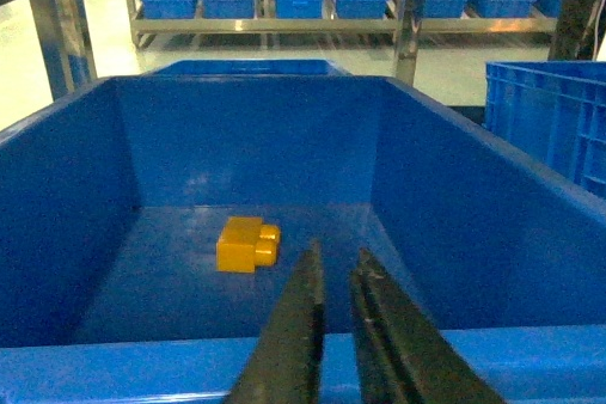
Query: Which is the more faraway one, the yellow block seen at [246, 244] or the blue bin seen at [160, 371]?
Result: the yellow block
